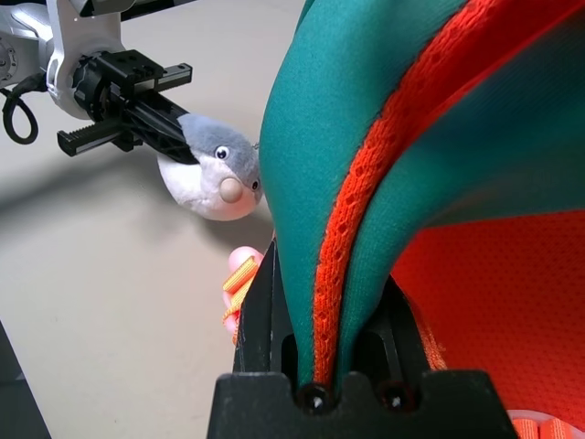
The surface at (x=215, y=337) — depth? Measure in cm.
Approximately 24.8 cm.

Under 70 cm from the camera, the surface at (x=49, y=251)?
Yes

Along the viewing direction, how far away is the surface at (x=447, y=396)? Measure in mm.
Close to 57 mm.

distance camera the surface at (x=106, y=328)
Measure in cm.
Looks like 25.1 cm.

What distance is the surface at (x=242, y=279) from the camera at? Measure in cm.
19.1 cm, roughly.

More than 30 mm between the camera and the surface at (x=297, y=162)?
Yes

